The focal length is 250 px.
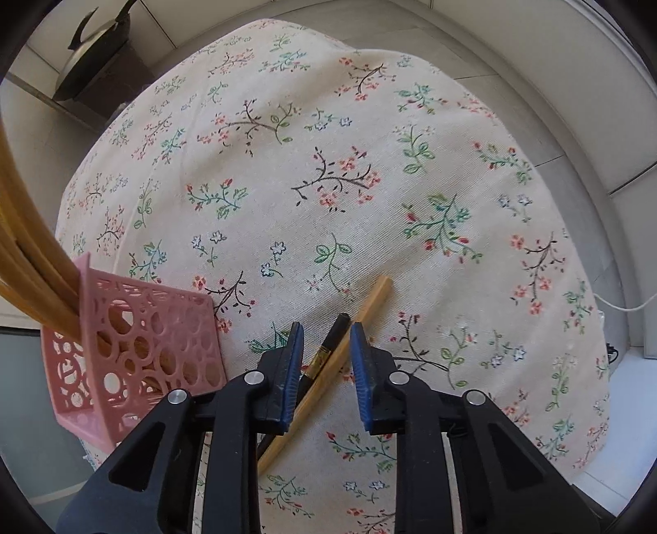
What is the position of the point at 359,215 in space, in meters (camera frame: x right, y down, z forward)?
(0.019, -0.032, 0.149)

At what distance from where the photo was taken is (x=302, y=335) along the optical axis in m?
0.11

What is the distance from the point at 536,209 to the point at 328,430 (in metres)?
0.20

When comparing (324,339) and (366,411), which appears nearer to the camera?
(366,411)

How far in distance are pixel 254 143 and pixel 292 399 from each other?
0.559 feet

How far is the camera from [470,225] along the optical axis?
138mm

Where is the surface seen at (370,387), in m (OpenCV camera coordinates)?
(0.014, 0.039, 0.076)

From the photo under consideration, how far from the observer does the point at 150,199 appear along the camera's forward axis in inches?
6.76

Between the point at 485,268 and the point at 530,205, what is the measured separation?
66mm

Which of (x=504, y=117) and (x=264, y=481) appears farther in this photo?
(x=504, y=117)

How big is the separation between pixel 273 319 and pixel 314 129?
0.443 feet

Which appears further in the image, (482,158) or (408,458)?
(482,158)

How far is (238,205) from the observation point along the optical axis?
16.3cm

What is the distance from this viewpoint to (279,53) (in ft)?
0.59

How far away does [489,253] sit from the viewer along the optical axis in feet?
0.44

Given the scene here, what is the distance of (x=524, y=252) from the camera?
0.425ft

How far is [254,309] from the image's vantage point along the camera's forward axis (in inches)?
5.91

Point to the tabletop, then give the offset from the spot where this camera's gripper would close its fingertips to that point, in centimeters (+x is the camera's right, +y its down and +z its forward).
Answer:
[369, 123], offset (3.0, -14.0, 3.0)
